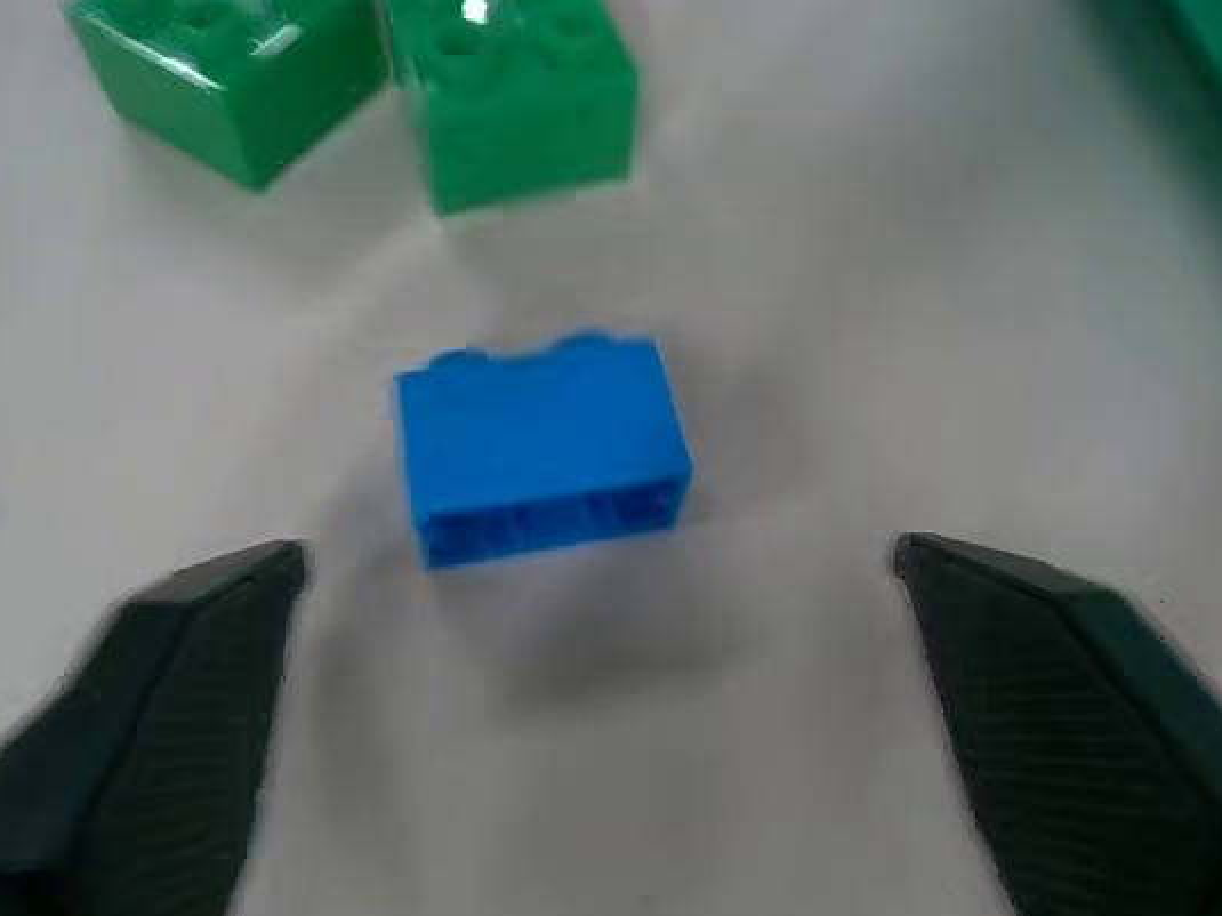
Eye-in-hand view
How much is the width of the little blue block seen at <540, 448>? 1.3 in.
